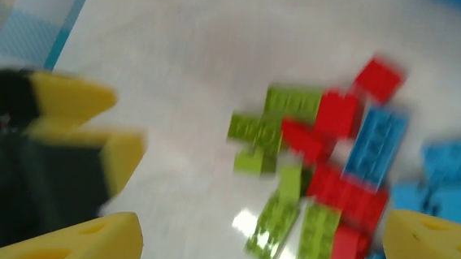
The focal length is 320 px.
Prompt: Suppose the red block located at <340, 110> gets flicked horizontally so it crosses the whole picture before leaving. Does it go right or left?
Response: left

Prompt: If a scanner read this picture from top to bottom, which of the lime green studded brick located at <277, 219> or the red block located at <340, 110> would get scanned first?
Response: the red block

